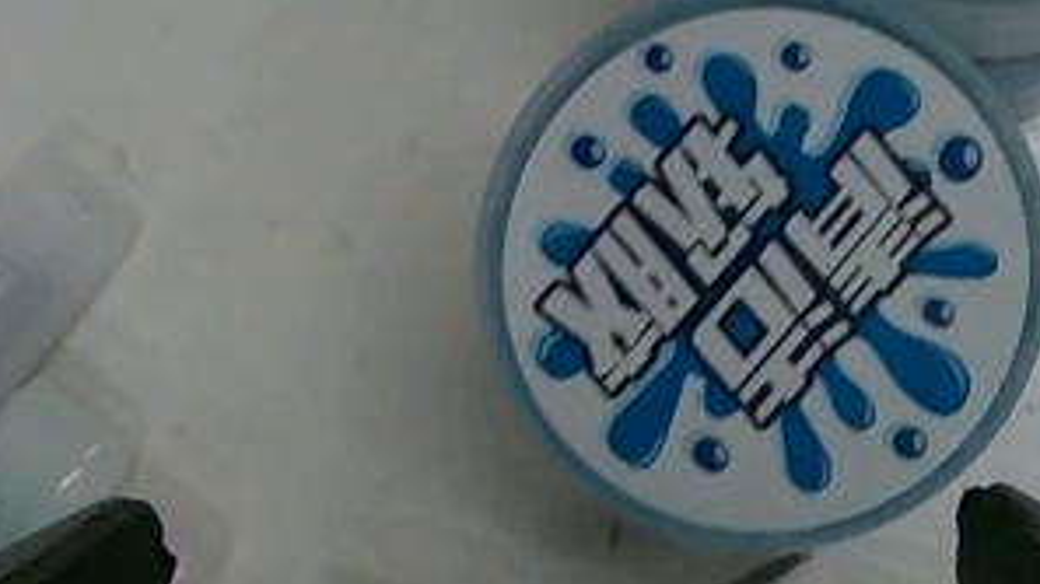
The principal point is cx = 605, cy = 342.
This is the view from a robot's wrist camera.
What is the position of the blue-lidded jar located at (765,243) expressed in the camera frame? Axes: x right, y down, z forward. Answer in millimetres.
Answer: [18, -11, 157]
